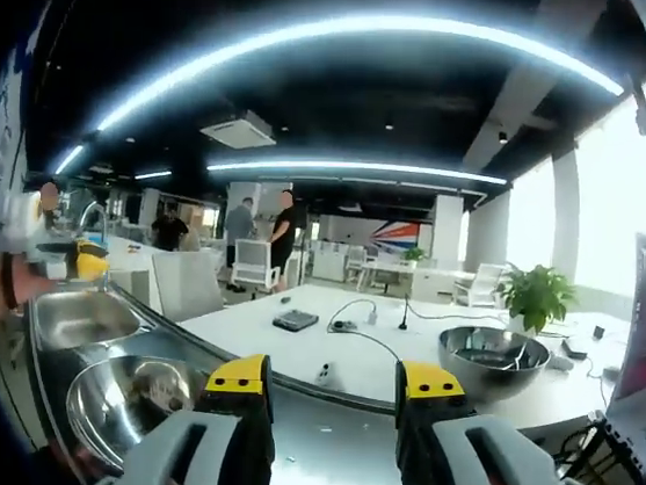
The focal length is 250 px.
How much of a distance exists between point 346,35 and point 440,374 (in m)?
2.63

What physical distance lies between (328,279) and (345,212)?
151.1 centimetres

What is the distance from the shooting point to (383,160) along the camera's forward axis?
4.34 metres

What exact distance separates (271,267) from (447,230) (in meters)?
3.94

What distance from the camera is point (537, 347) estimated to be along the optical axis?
363 mm

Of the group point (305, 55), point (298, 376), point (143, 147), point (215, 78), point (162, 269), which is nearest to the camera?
point (298, 376)

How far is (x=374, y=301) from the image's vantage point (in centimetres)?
134.4

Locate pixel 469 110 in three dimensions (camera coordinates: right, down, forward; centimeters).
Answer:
(188.5, -174.5, 246.5)

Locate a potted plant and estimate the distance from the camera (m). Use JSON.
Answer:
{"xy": [535, 294], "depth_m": 0.616}

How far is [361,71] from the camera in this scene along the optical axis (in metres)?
2.23

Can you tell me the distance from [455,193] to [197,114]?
5417mm

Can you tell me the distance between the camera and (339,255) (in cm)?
534.2

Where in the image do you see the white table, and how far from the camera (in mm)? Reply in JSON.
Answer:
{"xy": [294, 355], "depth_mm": 608}

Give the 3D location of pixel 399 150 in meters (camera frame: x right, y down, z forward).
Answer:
(1.336, -1.639, 3.983)

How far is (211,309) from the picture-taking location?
4.197 ft

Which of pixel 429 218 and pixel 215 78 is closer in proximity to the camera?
pixel 215 78

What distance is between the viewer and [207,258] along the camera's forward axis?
1369 mm

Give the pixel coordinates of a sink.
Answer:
(79, 317)

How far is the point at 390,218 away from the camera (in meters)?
5.24

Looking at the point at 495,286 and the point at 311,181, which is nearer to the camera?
the point at 495,286
